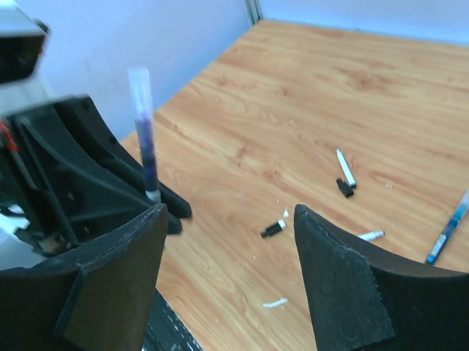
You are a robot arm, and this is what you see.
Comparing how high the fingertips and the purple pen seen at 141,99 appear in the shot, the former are lower.
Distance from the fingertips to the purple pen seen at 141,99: 8 cm.
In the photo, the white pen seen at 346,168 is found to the right of the gripper.
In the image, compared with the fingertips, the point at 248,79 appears higher.
